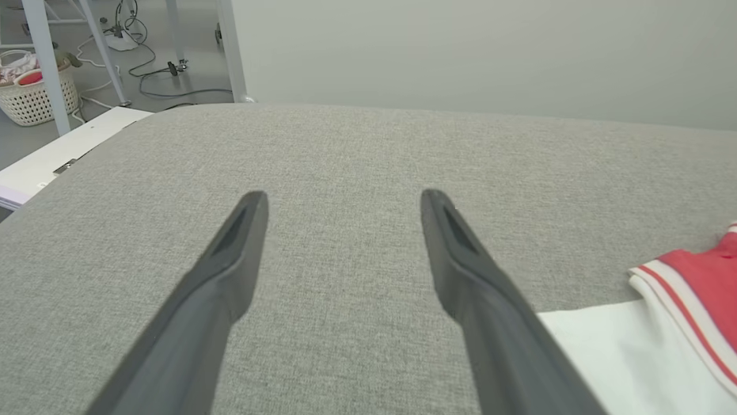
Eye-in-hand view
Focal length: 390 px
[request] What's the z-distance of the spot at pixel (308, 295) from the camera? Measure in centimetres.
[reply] 21.6 centimetres
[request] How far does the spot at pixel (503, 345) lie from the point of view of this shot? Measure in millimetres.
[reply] 68 millimetres
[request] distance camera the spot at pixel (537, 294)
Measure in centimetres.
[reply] 22.2 centimetres
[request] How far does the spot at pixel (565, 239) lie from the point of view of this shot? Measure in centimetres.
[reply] 25.3 centimetres
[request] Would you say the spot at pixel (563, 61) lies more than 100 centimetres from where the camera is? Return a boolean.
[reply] false
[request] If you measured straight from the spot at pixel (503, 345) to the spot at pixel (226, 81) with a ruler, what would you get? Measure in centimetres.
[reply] 150.9 centimetres
